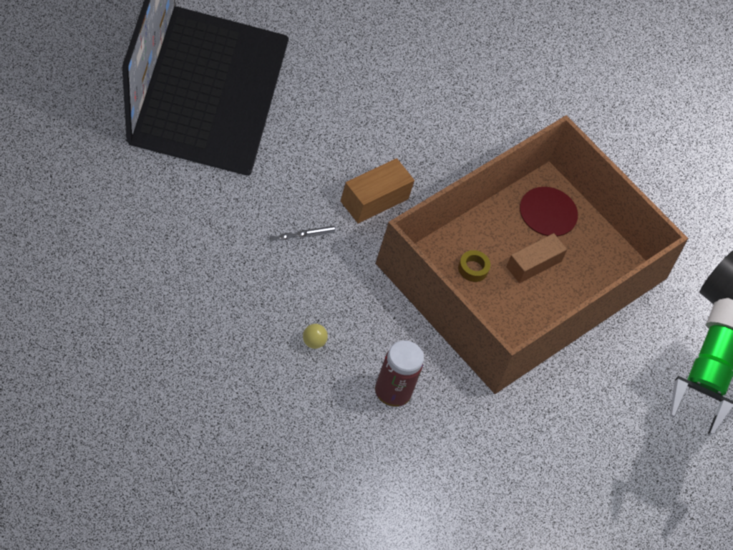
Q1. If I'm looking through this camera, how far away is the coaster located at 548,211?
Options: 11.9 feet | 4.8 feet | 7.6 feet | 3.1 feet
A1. 11.9 feet

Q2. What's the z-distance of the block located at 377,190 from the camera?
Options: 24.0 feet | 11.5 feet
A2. 11.5 feet

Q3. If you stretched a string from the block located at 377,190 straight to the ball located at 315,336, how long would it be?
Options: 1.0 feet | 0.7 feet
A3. 1.0 feet

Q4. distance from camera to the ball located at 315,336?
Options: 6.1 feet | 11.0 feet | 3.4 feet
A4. 11.0 feet

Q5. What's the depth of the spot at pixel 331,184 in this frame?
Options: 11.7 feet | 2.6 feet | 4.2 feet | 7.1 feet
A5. 11.7 feet

